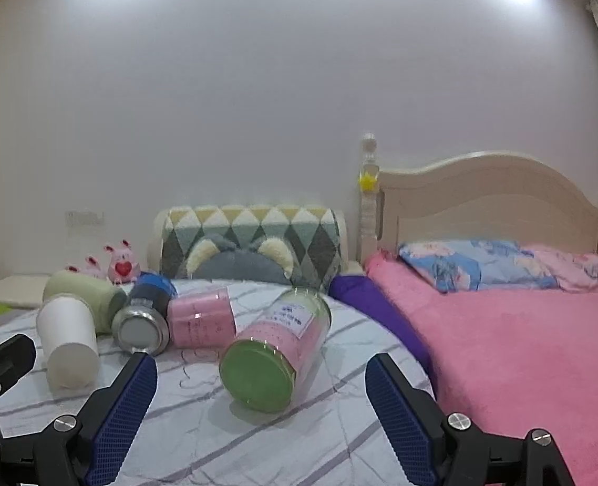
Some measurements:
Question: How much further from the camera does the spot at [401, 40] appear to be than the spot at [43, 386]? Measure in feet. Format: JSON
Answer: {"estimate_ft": 3.3}

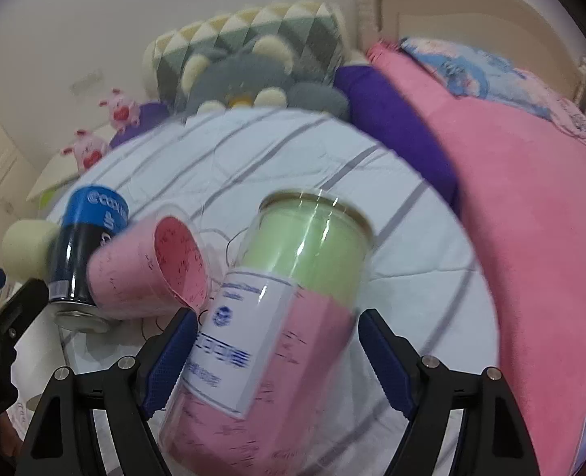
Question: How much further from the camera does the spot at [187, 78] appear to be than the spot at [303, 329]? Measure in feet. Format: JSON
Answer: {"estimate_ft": 1.8}

